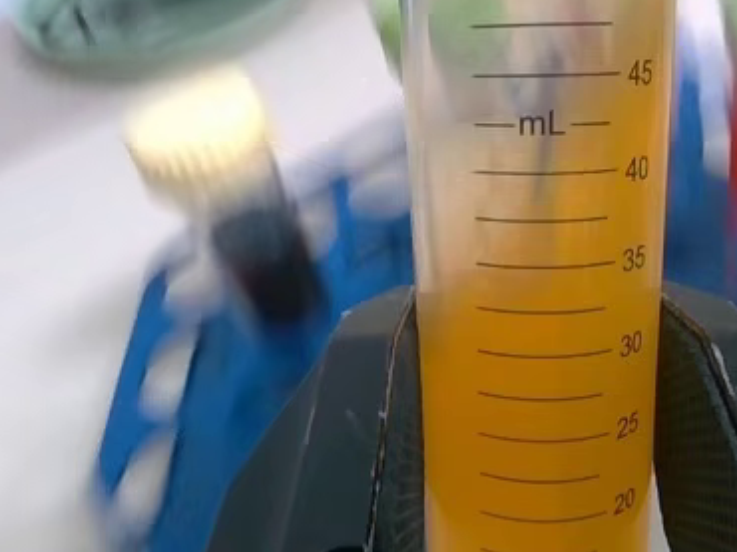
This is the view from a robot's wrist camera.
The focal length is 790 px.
Query: I'm about to grab the cream cap. How wide is it, in mm? Digits only.
Result: 31
Query: From the camera, how far is the cream cap, in mm? Digits only.
Result: 181
